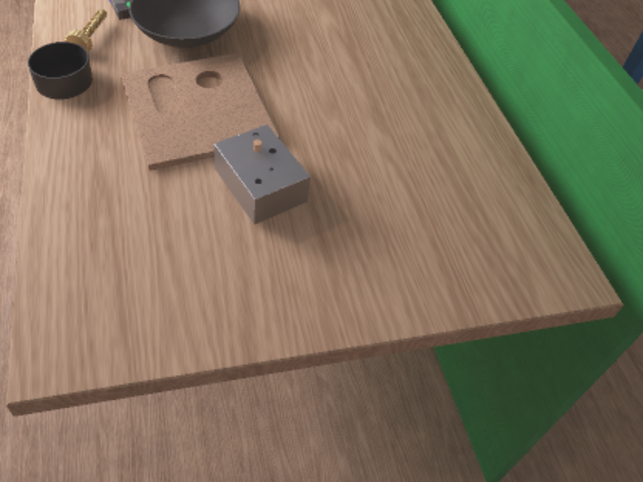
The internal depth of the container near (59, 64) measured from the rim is 37 millimetres.
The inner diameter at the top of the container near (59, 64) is 80 millimetres.
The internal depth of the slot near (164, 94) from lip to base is 5 millimetres.
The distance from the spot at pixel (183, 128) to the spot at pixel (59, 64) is 244 millimetres.
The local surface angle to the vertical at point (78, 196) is 90°.
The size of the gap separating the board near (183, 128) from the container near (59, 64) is 42 millimetres.
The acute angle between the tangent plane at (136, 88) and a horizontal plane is 1°.
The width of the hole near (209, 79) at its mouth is 40 millimetres.
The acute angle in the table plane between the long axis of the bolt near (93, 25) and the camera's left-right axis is 77°.
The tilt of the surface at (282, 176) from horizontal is 0°.
